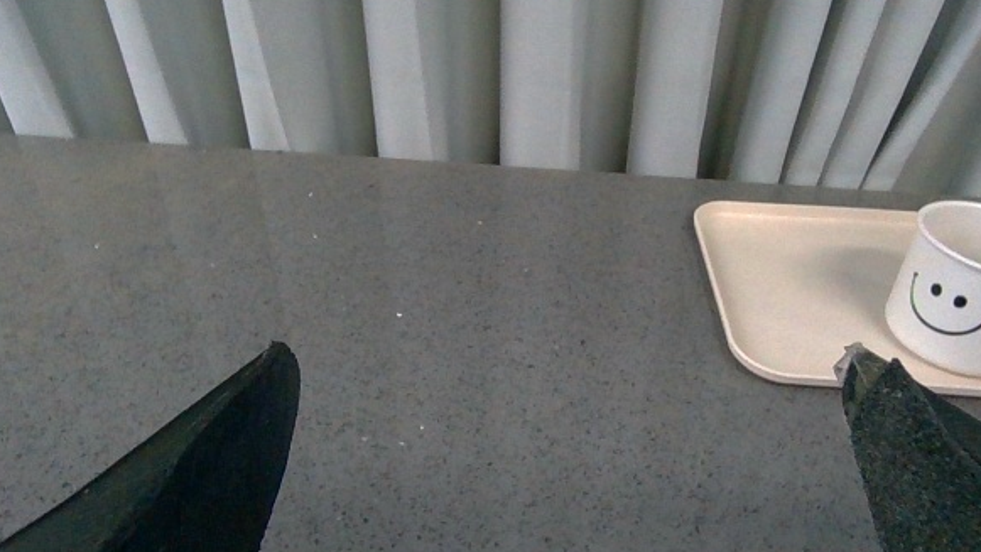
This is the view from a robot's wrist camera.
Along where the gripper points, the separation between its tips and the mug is 24.9 cm.
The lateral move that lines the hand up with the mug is 27.2 cm to the right.
